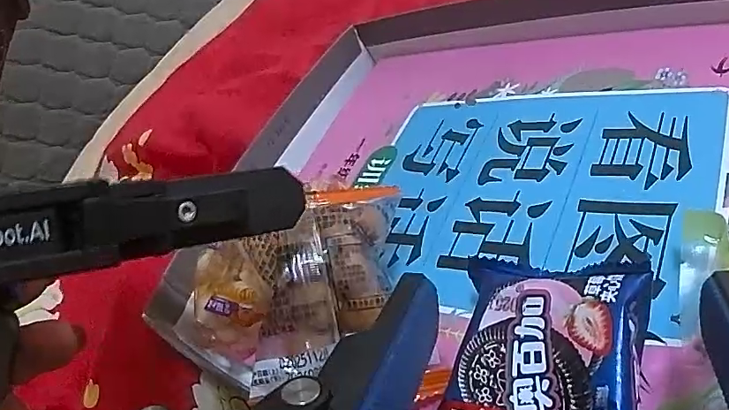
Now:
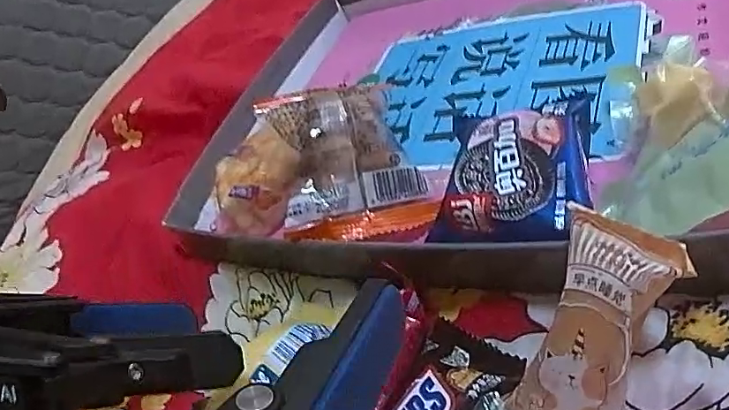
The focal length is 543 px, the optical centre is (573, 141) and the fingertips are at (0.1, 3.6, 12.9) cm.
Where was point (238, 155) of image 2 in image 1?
[222, 251]
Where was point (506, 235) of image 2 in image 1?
out of view
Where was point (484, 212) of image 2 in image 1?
out of view
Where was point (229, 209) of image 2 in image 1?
[207, 323]
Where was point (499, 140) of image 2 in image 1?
[523, 325]
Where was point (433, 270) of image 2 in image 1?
out of view
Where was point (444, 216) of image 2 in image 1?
out of view
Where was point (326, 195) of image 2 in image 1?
[297, 363]
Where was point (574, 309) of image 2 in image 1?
out of view
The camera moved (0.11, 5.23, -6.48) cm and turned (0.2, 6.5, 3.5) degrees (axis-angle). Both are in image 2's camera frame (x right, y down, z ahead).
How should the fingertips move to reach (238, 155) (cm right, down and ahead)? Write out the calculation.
In image 1: (222, 251)
Lens distortion: too large to triangulate
Estimated depth ≈ 24.7 cm
Right of the camera ≈ -17.6 cm
Down from the camera ≈ 0.7 cm
From the fingertips = (right, down, depth) - fingertips = (-17.6, 0.7, 24.7) - (0.1, 3.6, 12.9) = (-17.7, -2.9, 11.8) cm
Between the fingers? no
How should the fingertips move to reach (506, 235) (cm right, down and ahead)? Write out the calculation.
In image 1: out of view, so can't triangulate
Estimated depth ≈ 17.9 cm
Right of the camera = (x - centre x) * depth / focal length = (506 - 573) * 17.9 / 543 = -2.2 cm
Down from the camera = (y - centre y) * depth / focal length = (235 - 141) * 17.9 / 543 = 3.1 cm
From the fingertips = (right, down, depth) - fingertips = (-2.2, 3.1, 17.9) - (0.1, 3.6, 12.9) = (-2.3, -0.5, 5.0) cm
Between the fingers? no
